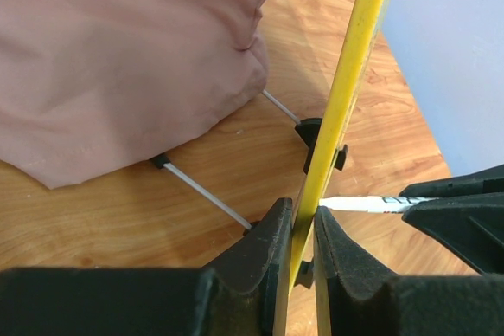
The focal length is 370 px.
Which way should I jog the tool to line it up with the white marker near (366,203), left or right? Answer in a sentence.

For alignment with the white marker near (366,203), the direction of travel is right.

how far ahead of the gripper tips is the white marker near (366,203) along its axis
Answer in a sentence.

Ignoring sideways offset, the white marker near (366,203) is ahead of the fingertips along the gripper's pointing direction by 0.042 m.

